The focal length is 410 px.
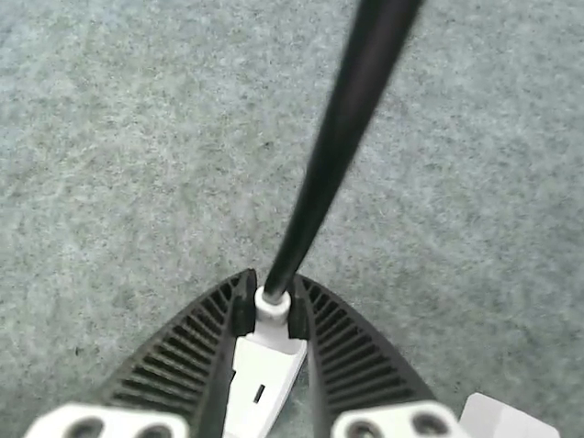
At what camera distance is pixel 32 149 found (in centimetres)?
21.3

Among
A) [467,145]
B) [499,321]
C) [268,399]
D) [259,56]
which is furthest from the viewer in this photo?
[259,56]

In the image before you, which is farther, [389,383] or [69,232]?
[69,232]

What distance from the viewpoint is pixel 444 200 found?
7.38 inches

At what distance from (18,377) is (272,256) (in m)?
0.12

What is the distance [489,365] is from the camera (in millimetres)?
164

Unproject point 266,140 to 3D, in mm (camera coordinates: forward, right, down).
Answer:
(204, -12, -38)

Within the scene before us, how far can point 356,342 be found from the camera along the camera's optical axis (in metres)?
0.10

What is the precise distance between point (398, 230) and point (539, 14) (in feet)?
0.47

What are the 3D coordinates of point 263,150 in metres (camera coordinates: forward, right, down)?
(0.203, -0.014, -0.034)

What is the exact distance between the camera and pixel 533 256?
0.580 feet

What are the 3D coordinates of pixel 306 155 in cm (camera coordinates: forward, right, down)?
(20.0, 0.7, -3.1)

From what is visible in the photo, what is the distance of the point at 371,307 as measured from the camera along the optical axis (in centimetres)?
17.5

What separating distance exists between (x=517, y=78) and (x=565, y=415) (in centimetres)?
15.4

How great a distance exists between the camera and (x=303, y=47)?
0.22 metres

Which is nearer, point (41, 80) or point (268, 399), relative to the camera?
point (268, 399)

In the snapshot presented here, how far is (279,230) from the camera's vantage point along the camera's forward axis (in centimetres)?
18.8

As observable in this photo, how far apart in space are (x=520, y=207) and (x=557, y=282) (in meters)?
0.04

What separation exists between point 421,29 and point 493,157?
0.08m

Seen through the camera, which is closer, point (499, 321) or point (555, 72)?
point (499, 321)

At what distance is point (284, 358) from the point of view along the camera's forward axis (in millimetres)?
150

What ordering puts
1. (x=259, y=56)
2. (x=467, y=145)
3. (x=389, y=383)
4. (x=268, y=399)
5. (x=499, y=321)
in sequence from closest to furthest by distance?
(x=389, y=383) → (x=268, y=399) → (x=499, y=321) → (x=467, y=145) → (x=259, y=56)

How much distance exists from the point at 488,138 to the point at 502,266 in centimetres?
6.2
